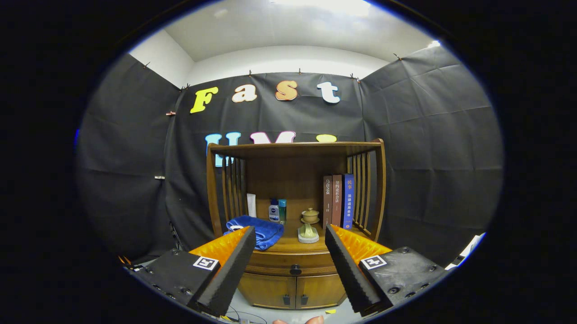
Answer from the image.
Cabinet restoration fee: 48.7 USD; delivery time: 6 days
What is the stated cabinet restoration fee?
The stated cabinet restoration fee is 48.7 USD.

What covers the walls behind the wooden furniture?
The walls are covered with black sheeting or fabric.

The wooden cabinet near (293, 270) and the surface at (256, 113): which is further from the camera?
The surface at (256, 113) is further away.

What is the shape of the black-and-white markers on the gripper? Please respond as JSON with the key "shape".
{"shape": "square"}

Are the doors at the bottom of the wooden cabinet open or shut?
They are shut.

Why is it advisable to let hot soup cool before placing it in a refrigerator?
Allowing hot soup to cool briefly helps to prevent it from warming the other food stored in the refrigerator.

